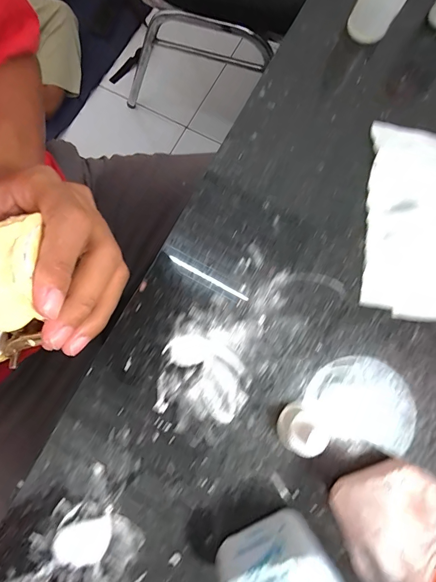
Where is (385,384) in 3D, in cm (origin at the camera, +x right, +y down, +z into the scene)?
(8.2, 4.5, 18.4)

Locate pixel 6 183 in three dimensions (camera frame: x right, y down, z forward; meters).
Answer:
(-0.108, -0.055, 0.160)

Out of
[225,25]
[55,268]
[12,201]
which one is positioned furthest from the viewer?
[225,25]

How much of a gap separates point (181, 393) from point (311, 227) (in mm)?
113

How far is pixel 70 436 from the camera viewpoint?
0.168 metres

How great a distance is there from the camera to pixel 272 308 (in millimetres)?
184

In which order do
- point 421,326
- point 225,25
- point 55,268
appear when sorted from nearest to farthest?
point 55,268 < point 421,326 < point 225,25

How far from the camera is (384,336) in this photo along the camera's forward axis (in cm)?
18.7

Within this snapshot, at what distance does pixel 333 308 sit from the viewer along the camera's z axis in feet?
0.613

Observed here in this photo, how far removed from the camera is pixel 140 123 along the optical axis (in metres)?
1.054

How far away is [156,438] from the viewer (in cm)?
17.3

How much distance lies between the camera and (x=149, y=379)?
176 mm

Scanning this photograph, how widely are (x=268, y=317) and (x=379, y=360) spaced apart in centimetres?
5.9

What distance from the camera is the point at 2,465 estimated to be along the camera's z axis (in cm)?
36.8

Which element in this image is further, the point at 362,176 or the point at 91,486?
the point at 362,176

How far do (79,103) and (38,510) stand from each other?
3.666 ft

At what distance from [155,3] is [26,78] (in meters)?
0.531

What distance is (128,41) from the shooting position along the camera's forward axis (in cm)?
109.4

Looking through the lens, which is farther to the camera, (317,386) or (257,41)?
(257,41)

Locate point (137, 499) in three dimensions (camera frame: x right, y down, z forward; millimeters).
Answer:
(-39, 95, 169)

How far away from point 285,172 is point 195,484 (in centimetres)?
16.8

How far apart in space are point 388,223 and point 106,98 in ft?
3.693

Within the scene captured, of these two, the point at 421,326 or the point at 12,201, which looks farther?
the point at 421,326
